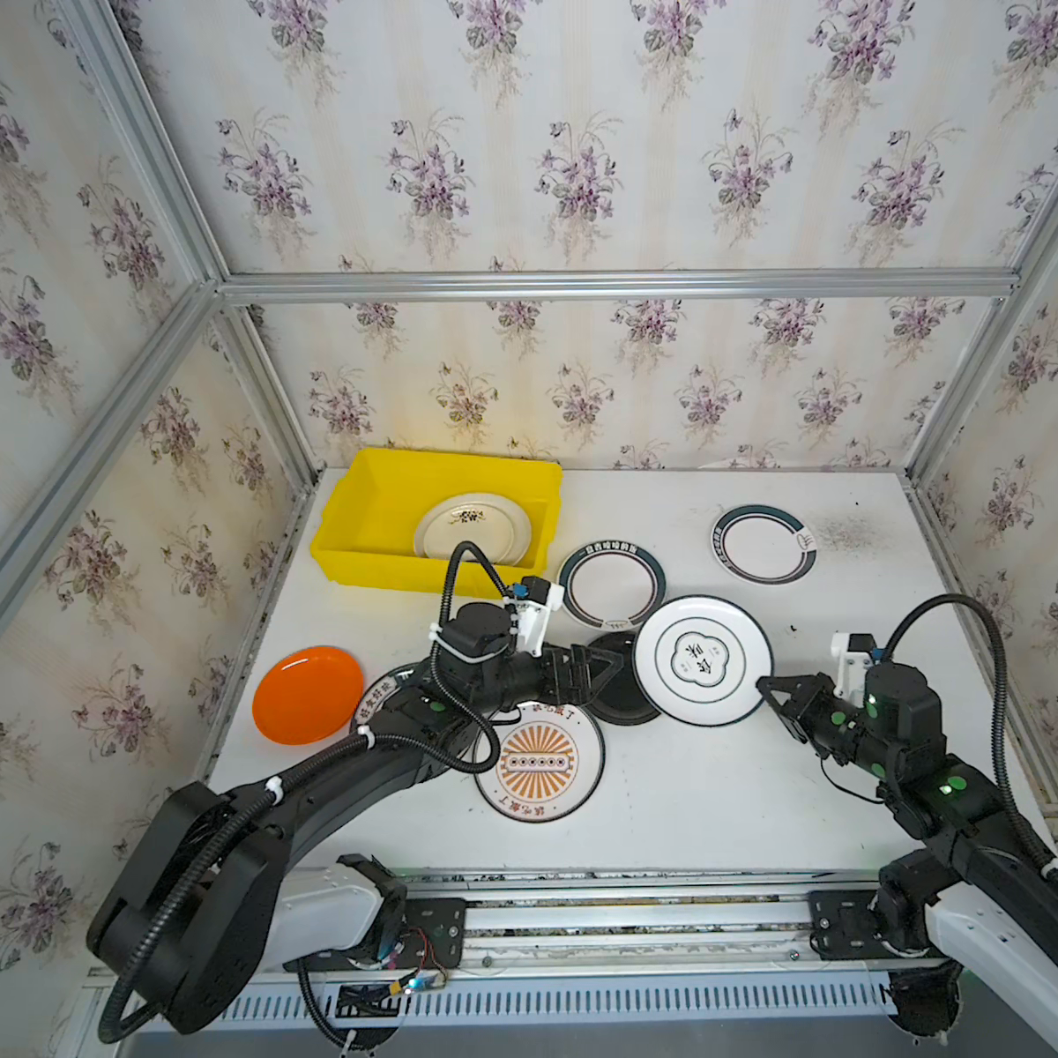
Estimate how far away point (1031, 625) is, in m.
0.992
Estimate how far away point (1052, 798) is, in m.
0.872
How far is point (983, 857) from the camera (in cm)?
54.8
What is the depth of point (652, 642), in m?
0.847
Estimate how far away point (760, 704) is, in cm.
79.0
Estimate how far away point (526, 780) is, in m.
0.851
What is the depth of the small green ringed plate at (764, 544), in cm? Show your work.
Opposite edges: (710, 544), (817, 544)
Physical span ≈ 18.7 cm
Apparent span = 817 - 710 = 107 px
Focal length ≈ 640 px
Depth = focal length × physical span / apparent span = 640 × 18.7 / 107 = 111.9 cm
